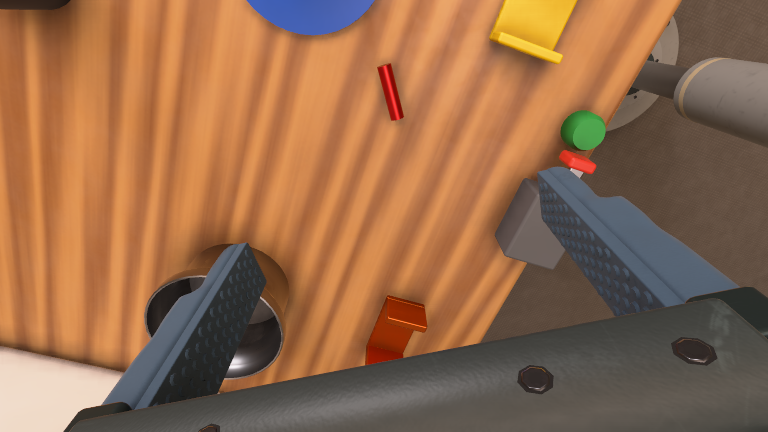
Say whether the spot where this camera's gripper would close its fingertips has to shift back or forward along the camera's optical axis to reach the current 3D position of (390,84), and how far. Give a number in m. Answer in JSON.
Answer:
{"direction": "forward", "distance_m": 0.283}

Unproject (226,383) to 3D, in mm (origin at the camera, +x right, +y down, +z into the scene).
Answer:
(-268, 285, 674)

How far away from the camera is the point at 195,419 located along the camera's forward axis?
0.065 metres

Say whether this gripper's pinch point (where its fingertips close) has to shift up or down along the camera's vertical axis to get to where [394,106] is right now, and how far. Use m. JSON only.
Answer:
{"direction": "up", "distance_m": 0.129}

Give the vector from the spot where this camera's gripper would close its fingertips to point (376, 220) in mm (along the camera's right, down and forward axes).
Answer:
(-13, 1, 378)

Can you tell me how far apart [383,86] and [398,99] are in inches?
0.87

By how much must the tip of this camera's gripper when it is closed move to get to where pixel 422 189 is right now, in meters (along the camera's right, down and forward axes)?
(0.046, -0.039, 0.357)

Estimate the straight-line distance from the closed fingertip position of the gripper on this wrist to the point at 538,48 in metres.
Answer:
0.333

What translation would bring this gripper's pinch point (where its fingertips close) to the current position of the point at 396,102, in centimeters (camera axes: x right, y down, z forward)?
(1.1, -13.3, 29.3)

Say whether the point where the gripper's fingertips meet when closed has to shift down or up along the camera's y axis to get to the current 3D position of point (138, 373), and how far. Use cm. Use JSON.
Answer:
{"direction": "down", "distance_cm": 3.4}

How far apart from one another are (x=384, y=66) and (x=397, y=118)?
0.058 meters

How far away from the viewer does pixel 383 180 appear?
1.655 feet

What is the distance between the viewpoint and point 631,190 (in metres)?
1.312

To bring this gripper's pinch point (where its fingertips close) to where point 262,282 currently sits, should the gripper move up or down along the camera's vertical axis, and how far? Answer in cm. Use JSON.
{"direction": "down", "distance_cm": 2.1}

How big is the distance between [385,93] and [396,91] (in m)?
0.012

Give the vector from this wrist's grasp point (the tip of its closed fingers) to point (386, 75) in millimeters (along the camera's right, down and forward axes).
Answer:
(0, -158, 279)

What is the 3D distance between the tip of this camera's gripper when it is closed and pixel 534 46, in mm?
331

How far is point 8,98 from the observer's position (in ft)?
1.509

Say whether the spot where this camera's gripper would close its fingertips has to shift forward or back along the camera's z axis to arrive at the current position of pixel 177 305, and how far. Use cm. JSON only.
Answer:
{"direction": "back", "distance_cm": 2.8}

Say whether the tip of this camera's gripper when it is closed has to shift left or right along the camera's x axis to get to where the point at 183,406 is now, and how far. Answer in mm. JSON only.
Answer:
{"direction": "left", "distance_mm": 38}
